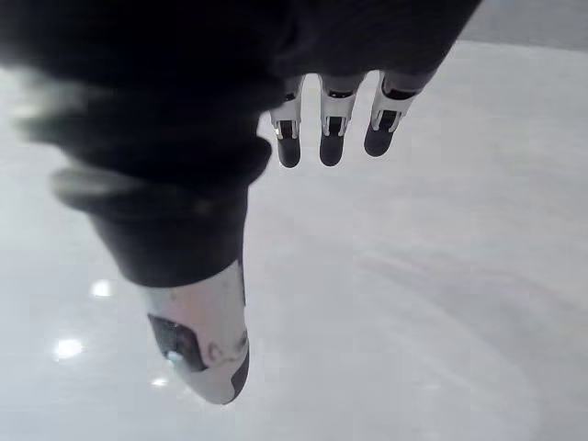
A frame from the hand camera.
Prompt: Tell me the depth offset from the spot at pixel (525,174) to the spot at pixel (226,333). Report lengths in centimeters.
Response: -17 cm

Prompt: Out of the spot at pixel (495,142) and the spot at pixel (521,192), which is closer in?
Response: The spot at pixel (521,192)

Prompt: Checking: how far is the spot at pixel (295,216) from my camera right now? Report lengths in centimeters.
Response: 24 cm

